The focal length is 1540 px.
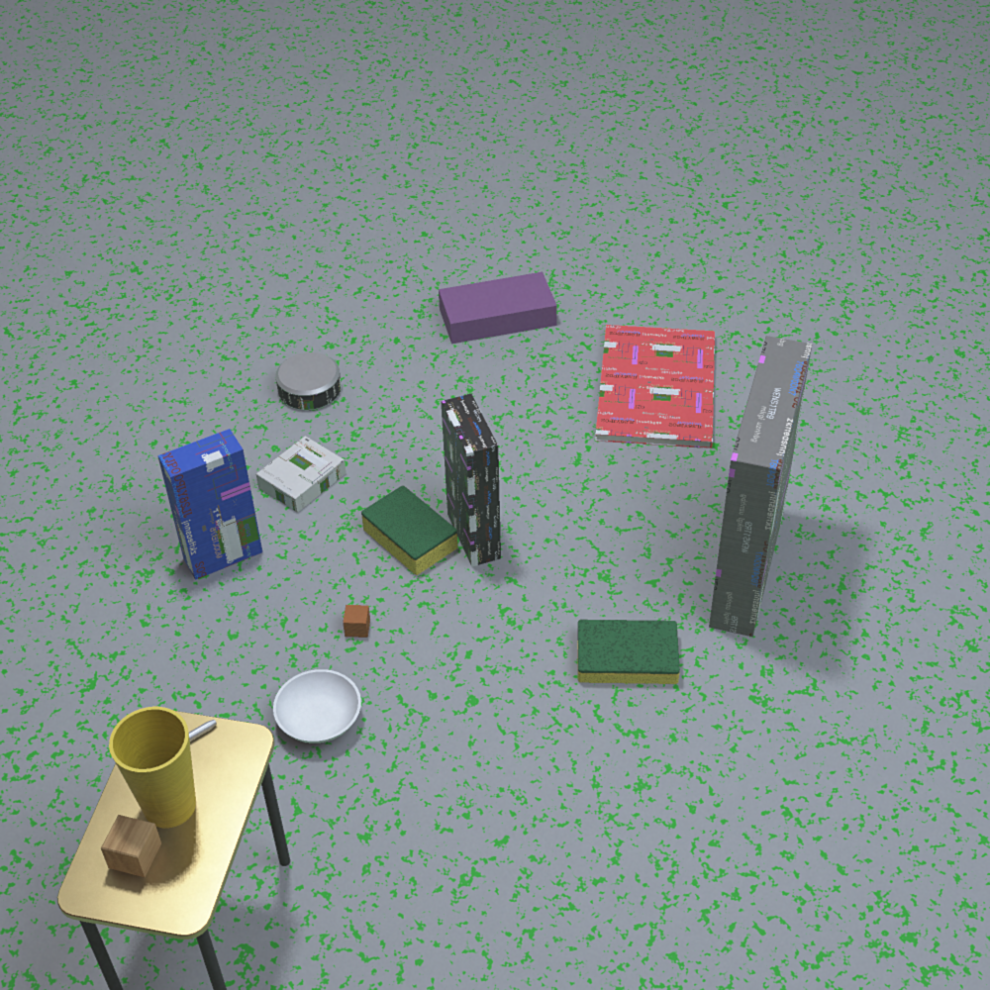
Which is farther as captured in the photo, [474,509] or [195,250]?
[195,250]

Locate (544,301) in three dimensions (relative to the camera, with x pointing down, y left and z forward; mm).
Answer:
(-268, -69, 2129)

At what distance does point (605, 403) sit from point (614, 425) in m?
0.043

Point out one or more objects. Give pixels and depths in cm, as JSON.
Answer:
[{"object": "sponge", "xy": [628, 651], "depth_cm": 171.9}, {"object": "cup", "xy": [151, 748], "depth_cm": 135.4}]

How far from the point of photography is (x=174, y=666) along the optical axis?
68.82 inches

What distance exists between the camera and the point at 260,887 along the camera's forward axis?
61.11 inches

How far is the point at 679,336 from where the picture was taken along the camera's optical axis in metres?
2.110

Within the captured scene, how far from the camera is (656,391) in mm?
2033

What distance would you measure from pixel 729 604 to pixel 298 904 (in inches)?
22.72

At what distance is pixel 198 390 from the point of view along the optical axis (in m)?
2.071

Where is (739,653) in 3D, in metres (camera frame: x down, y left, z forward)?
(0.181, -0.278, 1.746)

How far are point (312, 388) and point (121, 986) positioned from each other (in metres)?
0.837

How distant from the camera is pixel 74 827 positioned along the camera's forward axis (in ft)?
5.266

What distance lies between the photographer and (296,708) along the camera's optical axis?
1697 millimetres

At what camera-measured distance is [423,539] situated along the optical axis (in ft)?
6.007

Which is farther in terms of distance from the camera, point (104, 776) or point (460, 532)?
point (460, 532)

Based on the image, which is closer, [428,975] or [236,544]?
[428,975]

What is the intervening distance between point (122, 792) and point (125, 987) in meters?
0.227
